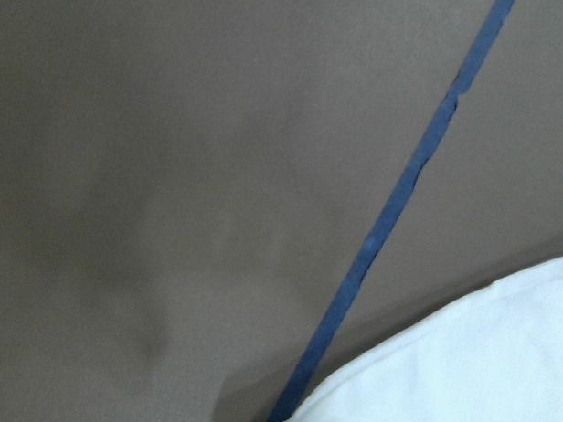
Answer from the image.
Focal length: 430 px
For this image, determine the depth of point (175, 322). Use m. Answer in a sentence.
The distance from the camera to point (175, 322) comes out to 0.171 metres.

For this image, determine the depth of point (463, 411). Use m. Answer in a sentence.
The distance from the camera to point (463, 411) comes out to 0.213 metres.

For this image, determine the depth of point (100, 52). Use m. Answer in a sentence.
The distance from the camera to point (100, 52) comes out to 0.153 metres.

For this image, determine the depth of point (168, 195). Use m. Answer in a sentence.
The distance from the camera to point (168, 195) comes out to 0.163 metres.

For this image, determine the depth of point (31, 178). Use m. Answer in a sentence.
The distance from the camera to point (31, 178) comes out to 0.150 metres.

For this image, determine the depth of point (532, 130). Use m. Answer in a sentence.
The distance from the camera to point (532, 130) comes out to 0.216 metres.

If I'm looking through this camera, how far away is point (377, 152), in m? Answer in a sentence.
From where the picture was taken, point (377, 152) is about 0.190 metres away.

